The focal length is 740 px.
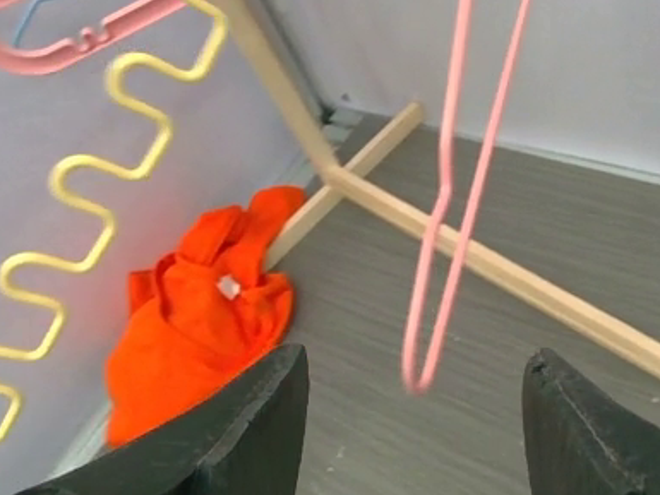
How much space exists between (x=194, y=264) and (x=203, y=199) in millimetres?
150

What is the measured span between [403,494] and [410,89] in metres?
0.458

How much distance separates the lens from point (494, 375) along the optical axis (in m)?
0.637

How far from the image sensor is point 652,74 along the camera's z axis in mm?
618

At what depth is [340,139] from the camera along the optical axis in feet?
3.093

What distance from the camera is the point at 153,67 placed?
814 mm

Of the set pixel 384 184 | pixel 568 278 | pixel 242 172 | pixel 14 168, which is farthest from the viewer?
pixel 242 172

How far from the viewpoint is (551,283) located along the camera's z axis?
67.0 cm

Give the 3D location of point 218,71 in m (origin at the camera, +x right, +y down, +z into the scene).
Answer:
(-0.124, -0.202, 0.880)

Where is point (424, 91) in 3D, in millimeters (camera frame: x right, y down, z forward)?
(109, -176, 840)

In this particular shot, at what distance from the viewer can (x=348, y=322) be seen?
0.742 meters

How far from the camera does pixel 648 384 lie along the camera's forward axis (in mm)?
571

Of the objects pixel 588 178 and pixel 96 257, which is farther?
pixel 96 257

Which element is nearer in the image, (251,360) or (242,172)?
(251,360)

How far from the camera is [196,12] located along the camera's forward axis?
0.842 meters

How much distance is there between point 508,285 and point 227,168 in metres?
0.404

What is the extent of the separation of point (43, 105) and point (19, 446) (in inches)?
14.07

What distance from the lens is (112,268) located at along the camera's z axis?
845 mm

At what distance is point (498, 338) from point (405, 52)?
337 millimetres

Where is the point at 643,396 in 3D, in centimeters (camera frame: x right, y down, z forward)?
(25.4, 12.1, 57.0)

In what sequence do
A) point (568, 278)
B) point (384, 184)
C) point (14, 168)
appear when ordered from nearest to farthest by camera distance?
1. point (568, 278)
2. point (14, 168)
3. point (384, 184)

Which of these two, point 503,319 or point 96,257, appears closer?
point 503,319

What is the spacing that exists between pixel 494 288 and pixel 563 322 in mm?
81
